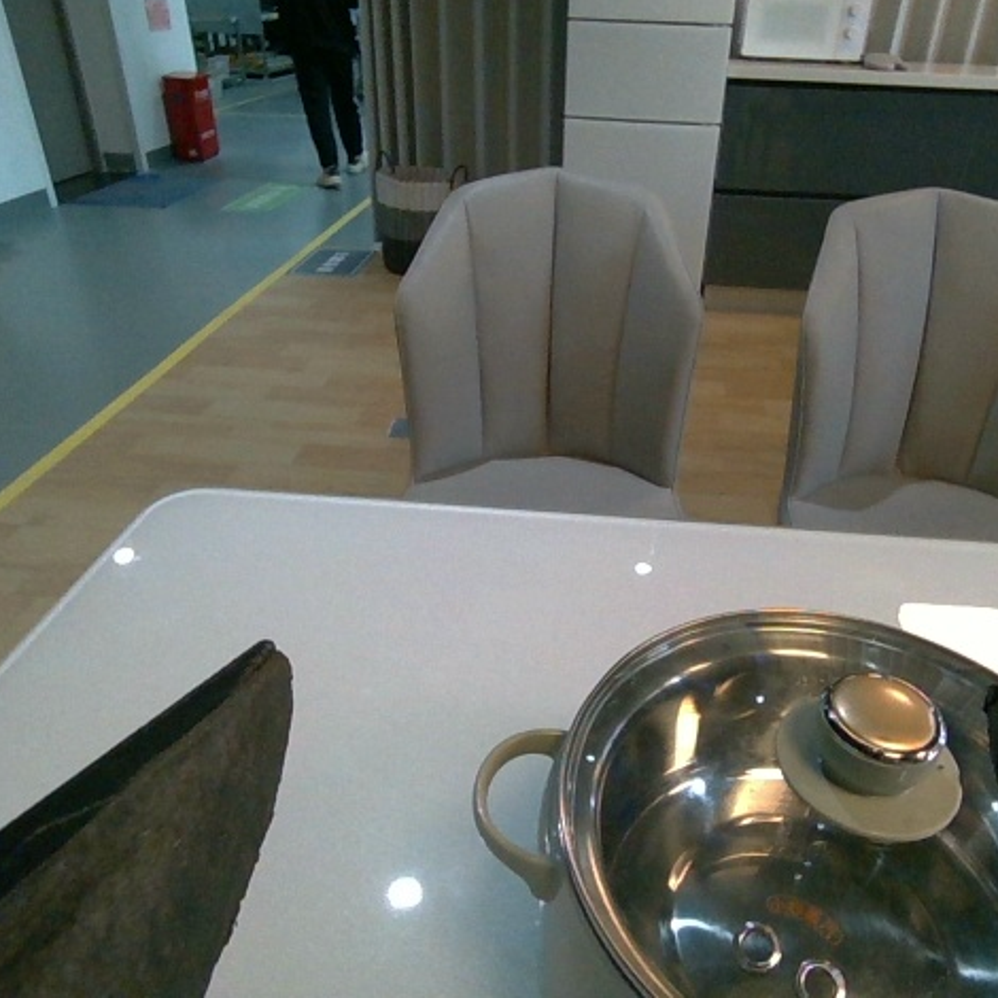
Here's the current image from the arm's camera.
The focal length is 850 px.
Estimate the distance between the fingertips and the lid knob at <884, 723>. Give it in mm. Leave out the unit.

245

